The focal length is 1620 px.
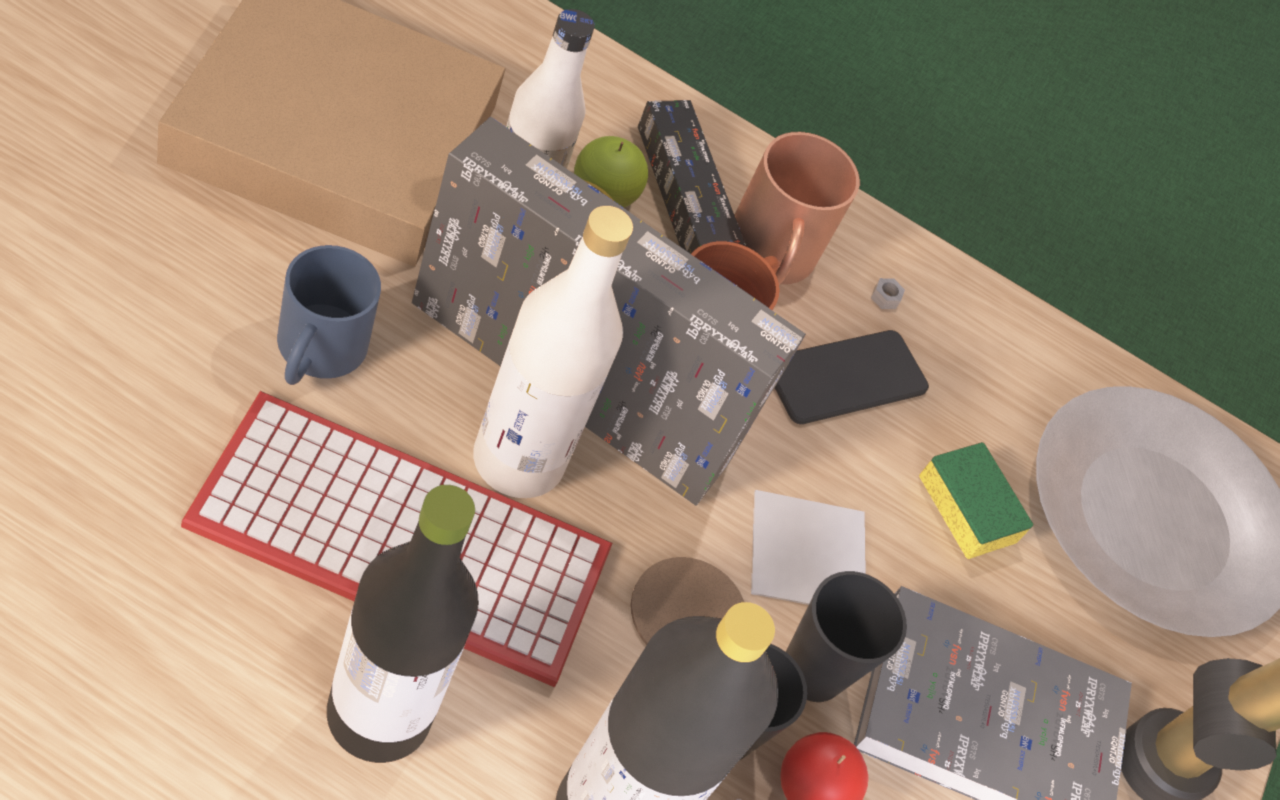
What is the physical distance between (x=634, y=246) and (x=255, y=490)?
33.8cm

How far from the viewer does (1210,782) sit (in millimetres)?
1272

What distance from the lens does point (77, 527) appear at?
117.8 centimetres

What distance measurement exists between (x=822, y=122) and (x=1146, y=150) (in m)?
0.585

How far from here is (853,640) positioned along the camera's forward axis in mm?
1260

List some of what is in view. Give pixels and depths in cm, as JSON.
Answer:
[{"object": "nut", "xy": [889, 288], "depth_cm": 151.3}, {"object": "bottle", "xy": [682, 712], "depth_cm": 94.8}]

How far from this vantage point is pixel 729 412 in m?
1.228

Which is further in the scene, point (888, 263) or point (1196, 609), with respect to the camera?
point (888, 263)

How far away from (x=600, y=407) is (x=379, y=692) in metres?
0.352

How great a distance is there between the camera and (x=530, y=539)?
125.2 cm

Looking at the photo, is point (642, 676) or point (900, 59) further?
point (900, 59)

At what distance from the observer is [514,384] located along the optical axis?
118.4 cm

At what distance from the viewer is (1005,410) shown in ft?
4.840

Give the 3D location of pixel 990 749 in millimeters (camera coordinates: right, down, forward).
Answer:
(270, 269, 1246)

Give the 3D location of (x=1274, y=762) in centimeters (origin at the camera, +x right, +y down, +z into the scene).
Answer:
(82.0, 46.9, 209.3)

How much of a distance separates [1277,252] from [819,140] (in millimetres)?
1484

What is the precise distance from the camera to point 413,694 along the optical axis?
1046 millimetres

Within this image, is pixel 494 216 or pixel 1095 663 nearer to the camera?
pixel 494 216
